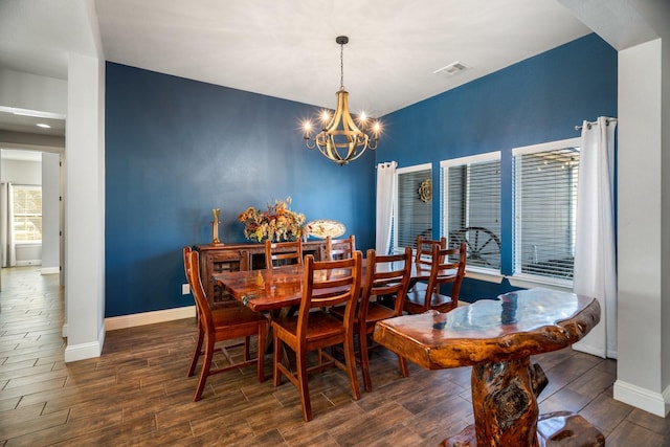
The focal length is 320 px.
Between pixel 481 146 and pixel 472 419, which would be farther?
pixel 481 146

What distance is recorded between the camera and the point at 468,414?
2.03 metres

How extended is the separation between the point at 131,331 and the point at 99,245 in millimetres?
1070

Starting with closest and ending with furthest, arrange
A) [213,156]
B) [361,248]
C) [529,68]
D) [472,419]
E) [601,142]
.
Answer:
[472,419] → [601,142] → [529,68] → [213,156] → [361,248]

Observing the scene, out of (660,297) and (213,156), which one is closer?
(660,297)

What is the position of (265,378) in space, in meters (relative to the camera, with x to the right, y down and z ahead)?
(-0.53, 1.19, 2.47)

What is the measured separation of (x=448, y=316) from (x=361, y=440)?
2.83 ft

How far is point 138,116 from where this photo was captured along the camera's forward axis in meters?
3.71

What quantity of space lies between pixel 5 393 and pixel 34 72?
114 inches

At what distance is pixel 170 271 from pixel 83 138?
1.71 metres

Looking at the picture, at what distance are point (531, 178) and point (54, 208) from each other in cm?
876

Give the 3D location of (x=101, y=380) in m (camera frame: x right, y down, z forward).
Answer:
(-1.76, 1.18, 2.43)

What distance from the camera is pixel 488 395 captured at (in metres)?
1.53

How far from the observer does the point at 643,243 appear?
2088 millimetres

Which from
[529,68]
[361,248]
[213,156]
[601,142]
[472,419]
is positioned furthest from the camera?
[361,248]

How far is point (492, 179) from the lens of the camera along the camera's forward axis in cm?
394

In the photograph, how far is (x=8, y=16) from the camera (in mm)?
2252

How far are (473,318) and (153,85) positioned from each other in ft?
13.6

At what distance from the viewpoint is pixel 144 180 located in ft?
12.3

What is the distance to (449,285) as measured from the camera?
14.2 ft

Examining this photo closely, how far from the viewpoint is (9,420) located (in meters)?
1.95

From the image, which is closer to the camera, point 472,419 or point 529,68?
point 472,419

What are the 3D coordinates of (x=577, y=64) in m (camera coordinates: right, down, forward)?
(2.33, -1.53, 3.10)
